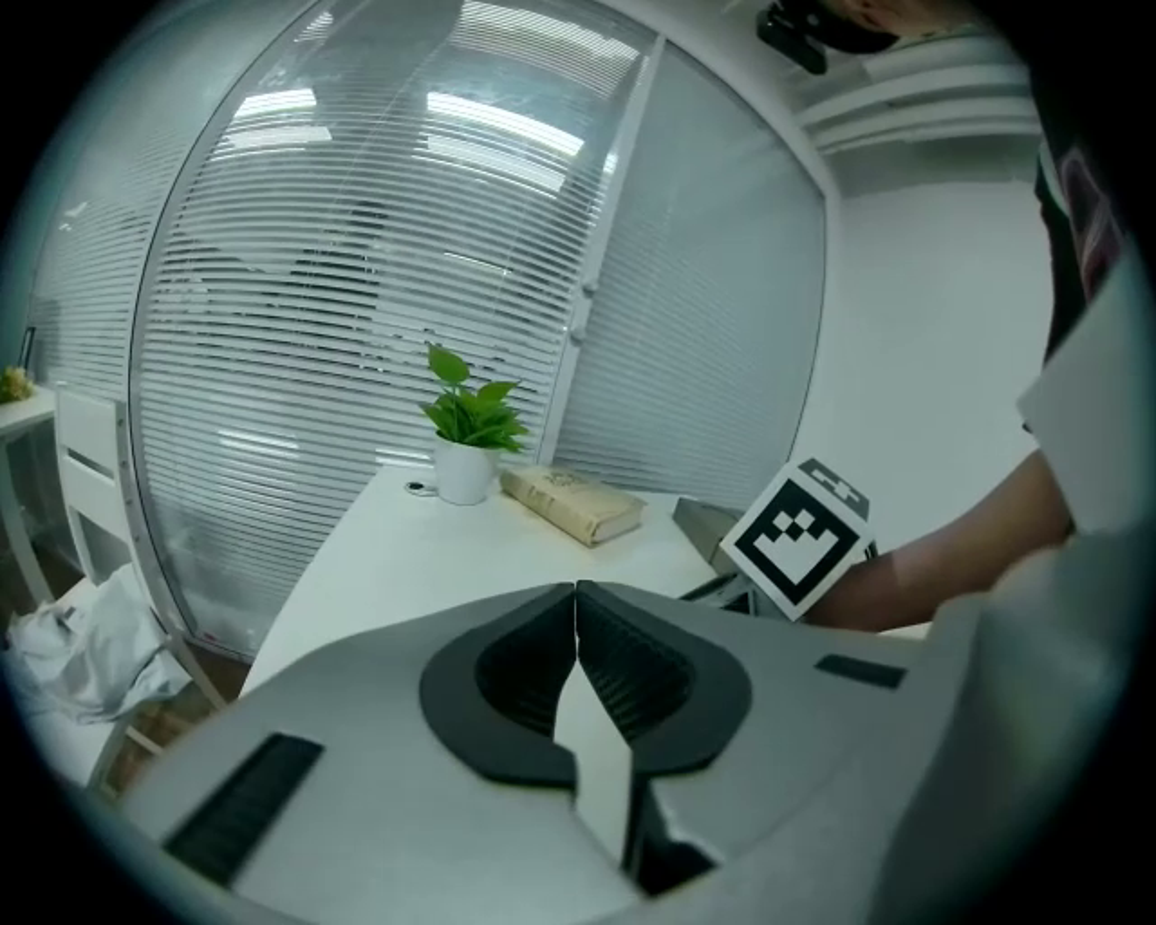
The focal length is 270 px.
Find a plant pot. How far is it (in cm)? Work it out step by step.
Pixel: (466, 470)
Edges: (436, 468), (489, 480)
Size in the image = √((489 − 436)² + (480 − 468)²) = 54 px
Actual size ≈ 8.0 cm
Depth = focal length × actual size / size in the image = 270 × 8.0 / 54 = 40.0 cm
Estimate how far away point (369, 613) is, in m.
0.164
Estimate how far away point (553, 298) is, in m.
0.507
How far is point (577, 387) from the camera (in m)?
0.588
